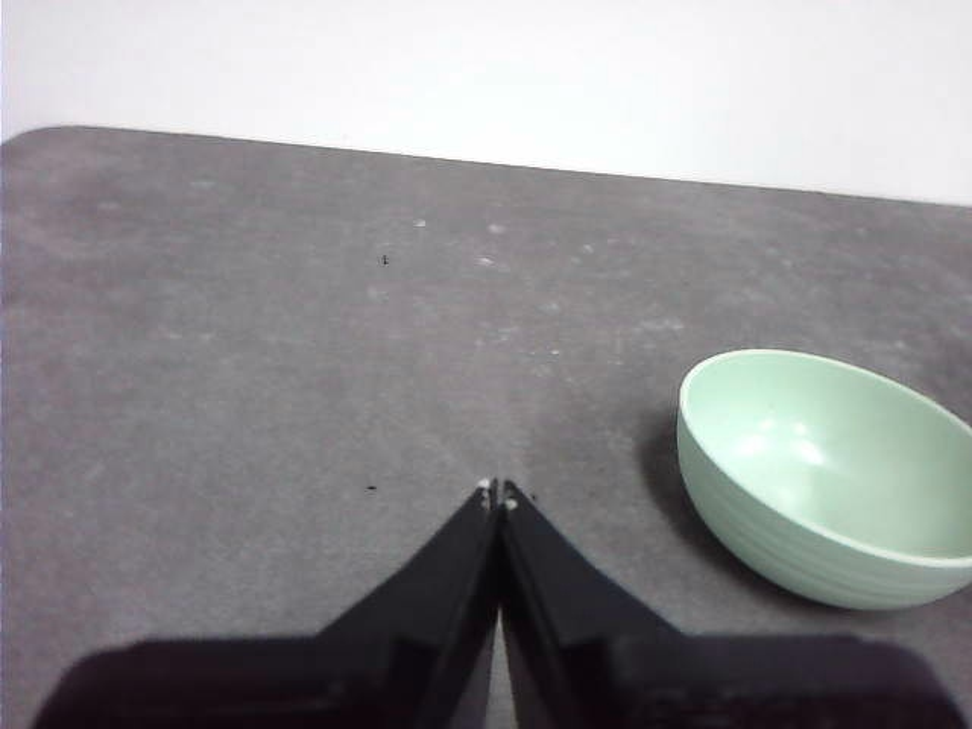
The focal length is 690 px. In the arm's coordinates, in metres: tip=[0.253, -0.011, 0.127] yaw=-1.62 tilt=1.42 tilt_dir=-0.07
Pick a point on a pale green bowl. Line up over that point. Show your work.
Pale green bowl: pixel (825, 471)
Where the gripper would land: below the image
Error right in the image ≈ 0.181 m
Error up in the image ≈ 0.174 m
Image right, in the arm's axes = (cos(yaw), sin(yaw)) = (cos(-1.62), sin(-1.62)) = (-0.049, -0.999)
Image up, in the arm's axes = (-sin(yaw), cos(yaw)) = (0.999, -0.049)
Move = error right × image right + error up × image up = 0.181 × (-0.049, -0.999) + 0.174 × (0.999, -0.049) = (0.165, -0.189) m
New position = tip + move = (0.253, -0.011) + (0.165, -0.189) = (0.418, -0.200) m
Length of the move = √(0.165² + (-0.189)²) = 0.251 m
Lined up to begin with (within 0.02 m)? 0.251 ≥ 0.02, so no
